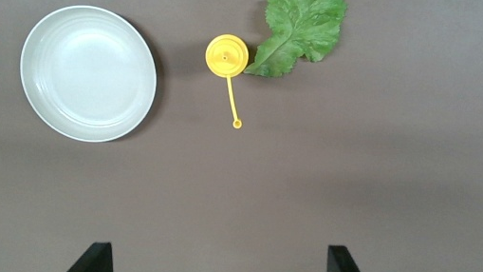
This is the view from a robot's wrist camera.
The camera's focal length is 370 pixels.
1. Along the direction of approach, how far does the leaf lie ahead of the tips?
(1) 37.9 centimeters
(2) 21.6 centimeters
1
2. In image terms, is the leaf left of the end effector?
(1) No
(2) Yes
1
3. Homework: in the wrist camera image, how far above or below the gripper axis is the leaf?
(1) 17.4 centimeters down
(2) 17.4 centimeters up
2
